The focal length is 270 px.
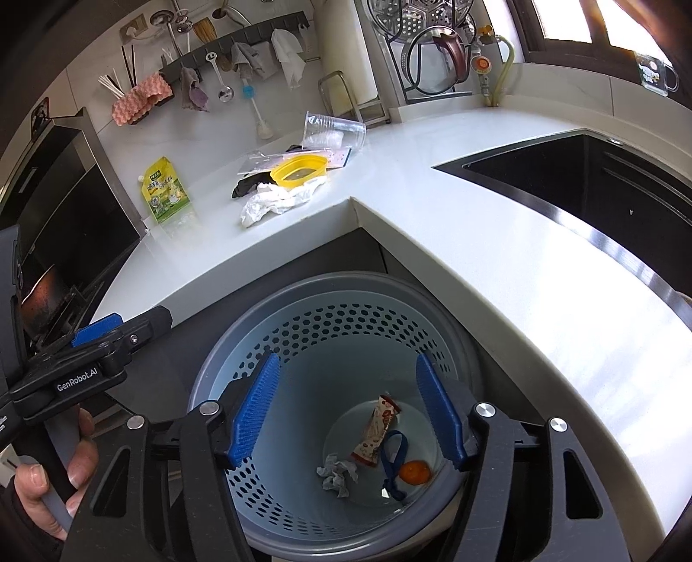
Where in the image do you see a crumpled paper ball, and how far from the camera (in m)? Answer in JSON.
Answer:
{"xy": [337, 473], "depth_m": 0.332}

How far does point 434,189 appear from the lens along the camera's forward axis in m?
0.214

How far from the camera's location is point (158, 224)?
0.642 m

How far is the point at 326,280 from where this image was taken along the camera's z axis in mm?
278

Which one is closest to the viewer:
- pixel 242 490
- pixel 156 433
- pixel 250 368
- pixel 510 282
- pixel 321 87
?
pixel 156 433

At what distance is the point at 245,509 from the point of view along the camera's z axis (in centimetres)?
15.7

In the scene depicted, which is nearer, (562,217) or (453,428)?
(453,428)

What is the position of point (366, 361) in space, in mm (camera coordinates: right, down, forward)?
(25, 89, 349)

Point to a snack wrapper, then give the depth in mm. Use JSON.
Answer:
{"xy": [381, 430], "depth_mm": 372}

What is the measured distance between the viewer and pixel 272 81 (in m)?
0.552

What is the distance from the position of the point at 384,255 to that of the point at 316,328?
120 mm

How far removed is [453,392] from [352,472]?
13.19 inches

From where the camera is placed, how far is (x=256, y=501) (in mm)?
181

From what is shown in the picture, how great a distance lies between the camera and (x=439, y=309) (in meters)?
0.202

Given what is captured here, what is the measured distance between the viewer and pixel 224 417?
0.236 ft

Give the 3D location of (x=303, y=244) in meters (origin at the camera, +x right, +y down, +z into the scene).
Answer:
(-0.045, -0.052, 0.265)

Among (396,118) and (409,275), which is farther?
(396,118)

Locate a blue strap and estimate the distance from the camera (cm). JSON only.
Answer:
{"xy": [391, 458], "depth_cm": 34.3}

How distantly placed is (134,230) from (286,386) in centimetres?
67.2

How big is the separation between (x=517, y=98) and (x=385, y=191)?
1.997 feet

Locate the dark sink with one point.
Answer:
(583, 185)
